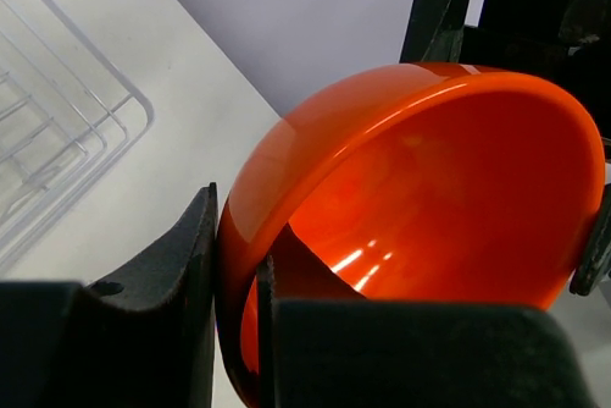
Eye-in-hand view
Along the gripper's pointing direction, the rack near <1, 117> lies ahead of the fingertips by 22.8 cm.
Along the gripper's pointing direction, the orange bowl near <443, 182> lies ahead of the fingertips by 1.5 cm.
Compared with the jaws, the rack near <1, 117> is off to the left.
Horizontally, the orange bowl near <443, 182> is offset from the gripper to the right.
